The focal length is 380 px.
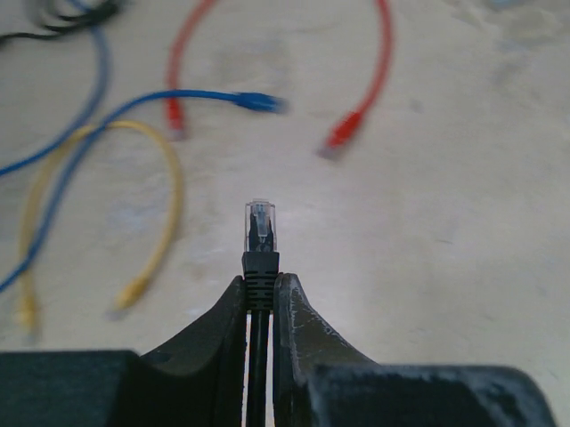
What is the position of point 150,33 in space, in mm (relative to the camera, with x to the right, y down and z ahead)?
(-132, -177, 377)

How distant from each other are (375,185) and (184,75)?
20.4 centimetres

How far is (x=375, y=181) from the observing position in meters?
0.274

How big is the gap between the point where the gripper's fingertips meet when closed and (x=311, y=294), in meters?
0.129

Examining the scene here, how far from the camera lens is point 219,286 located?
11.57 inches

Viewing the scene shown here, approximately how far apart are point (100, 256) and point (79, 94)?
0.570ft

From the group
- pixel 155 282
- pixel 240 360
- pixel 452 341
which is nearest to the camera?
pixel 240 360

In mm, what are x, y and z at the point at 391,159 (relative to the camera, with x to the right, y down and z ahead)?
(76, -39, 274)

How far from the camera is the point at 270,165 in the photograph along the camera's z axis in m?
0.303

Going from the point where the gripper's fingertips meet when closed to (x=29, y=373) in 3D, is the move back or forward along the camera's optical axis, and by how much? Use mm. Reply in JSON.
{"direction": "back", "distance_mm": 116}

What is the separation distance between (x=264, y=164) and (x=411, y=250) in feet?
0.426

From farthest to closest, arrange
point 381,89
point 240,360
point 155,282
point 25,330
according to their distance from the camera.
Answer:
point 25,330 > point 155,282 > point 381,89 > point 240,360

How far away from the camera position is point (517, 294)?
0.231m

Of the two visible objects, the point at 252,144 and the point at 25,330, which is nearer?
the point at 252,144

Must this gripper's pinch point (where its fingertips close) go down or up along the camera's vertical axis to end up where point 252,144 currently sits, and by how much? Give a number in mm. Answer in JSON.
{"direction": "up", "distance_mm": 82}

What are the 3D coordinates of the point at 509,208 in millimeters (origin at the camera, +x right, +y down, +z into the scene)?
(145, -3, 243)

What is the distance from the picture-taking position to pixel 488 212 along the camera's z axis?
24.6 cm

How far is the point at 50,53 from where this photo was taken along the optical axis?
0.418 m

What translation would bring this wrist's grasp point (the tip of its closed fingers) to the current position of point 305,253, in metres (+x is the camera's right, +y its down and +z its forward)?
(0.021, 0.004, 0.130)

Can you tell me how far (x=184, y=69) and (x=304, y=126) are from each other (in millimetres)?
135

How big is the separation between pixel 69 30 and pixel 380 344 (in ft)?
1.435

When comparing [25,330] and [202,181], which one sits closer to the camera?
[202,181]

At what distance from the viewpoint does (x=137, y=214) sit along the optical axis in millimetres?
333

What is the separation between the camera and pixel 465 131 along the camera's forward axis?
263 mm

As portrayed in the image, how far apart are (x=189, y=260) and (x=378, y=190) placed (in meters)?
0.157

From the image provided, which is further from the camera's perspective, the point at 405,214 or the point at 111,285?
the point at 111,285

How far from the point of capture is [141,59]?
1.224 ft
